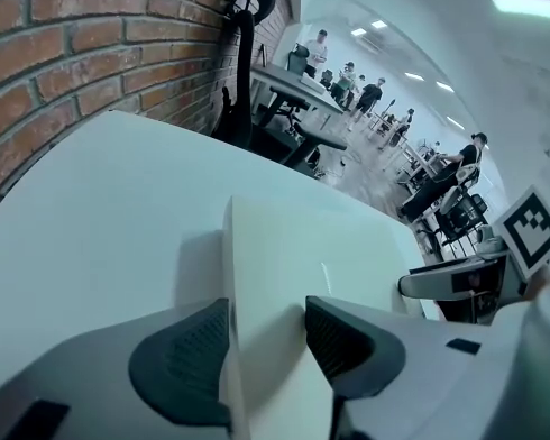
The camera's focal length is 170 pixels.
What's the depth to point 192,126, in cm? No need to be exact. about 68cm
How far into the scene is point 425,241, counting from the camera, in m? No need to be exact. about 2.42m
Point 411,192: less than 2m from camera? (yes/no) no
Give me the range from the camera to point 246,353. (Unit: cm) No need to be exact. about 8cm
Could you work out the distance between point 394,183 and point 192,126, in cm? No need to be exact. about 394cm
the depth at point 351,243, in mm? about 139mm
